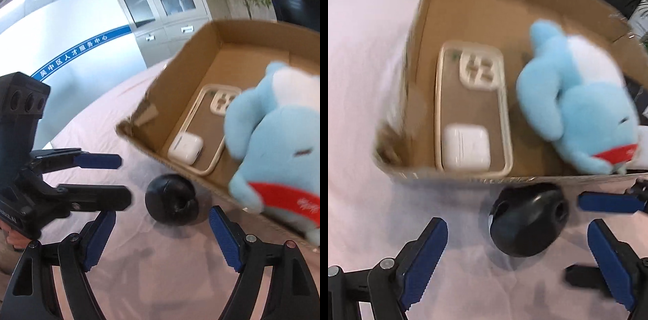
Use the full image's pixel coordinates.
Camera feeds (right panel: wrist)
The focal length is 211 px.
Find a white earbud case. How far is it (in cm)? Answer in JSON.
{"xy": [466, 146], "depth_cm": 17.1}
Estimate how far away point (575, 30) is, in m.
0.351
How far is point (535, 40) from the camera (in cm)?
22.4
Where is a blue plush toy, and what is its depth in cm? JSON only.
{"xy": [579, 103], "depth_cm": 18.5}
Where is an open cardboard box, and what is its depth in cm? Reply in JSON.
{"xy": [462, 17], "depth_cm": 22.6}
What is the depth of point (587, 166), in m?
0.177
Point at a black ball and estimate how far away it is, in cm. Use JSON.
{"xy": [527, 224], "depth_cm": 13.6}
